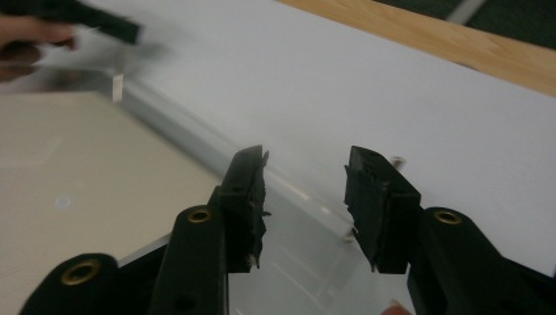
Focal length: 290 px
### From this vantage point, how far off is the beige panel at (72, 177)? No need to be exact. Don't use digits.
Two hundred sixty-one millimetres.

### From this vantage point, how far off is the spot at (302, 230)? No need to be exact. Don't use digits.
Two hundred thirteen millimetres.

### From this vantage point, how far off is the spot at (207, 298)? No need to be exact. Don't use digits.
Forty-nine millimetres.

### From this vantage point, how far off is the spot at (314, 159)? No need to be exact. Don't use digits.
Two hundred forty-four millimetres.

